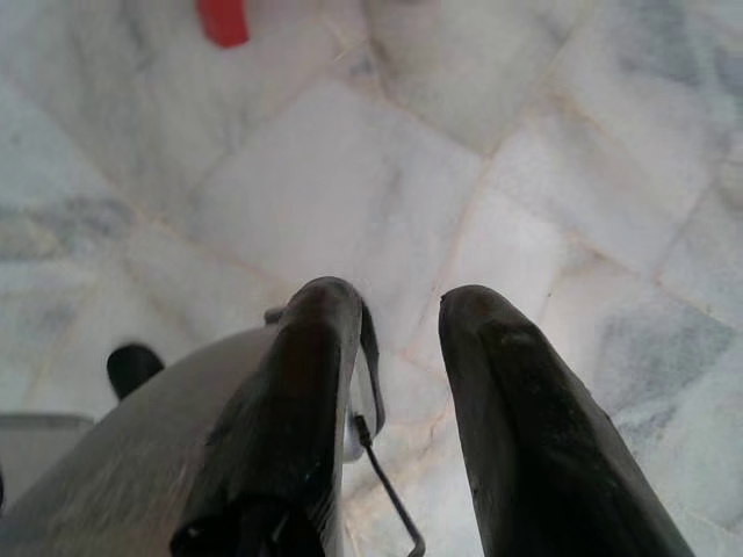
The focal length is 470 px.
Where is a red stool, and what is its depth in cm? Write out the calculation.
Location: (223, 16)
Edges: (203, 25), (246, 19)
Span in the image = √((246 − 203)² + (25 − 19)²) = 43 px
Real span ≈ 5.6 cm
Depth = focal length × real span ÷ span in the image = 470 × 5.6 ÷ 43 = 61.2 cm
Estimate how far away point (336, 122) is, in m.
0.640
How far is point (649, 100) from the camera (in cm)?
65.5
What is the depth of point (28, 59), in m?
0.641
